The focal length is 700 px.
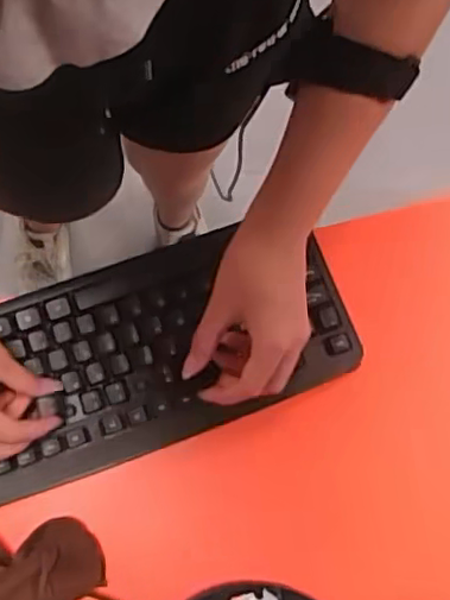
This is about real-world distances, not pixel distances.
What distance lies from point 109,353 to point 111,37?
0.236 metres

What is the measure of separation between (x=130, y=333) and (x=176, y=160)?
0.319m

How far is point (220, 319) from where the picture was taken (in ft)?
1.519

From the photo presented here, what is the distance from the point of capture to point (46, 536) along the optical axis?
511 mm

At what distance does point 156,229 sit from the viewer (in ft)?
4.511

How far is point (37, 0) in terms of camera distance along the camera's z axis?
1.182 ft

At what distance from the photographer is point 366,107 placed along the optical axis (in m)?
0.403

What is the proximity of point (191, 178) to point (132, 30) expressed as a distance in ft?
1.456

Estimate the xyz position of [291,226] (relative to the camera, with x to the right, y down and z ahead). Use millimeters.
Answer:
(40, -46, 438)

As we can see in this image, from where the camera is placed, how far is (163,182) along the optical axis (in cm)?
84.6

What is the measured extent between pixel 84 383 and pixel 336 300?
20.3cm

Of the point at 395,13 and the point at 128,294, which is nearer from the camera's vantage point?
the point at 395,13

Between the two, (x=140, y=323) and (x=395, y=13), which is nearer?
(x=395, y=13)

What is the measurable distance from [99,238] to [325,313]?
2.878 feet

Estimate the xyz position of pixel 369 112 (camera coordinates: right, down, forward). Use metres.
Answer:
(0.082, -0.107, 0.405)

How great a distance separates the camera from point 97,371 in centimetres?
51.5

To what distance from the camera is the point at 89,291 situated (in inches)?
21.17

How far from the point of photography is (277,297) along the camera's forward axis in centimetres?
44.5

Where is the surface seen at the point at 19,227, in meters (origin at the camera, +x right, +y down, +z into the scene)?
(-0.382, -0.135, 1.276)

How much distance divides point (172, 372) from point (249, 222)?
0.141 metres
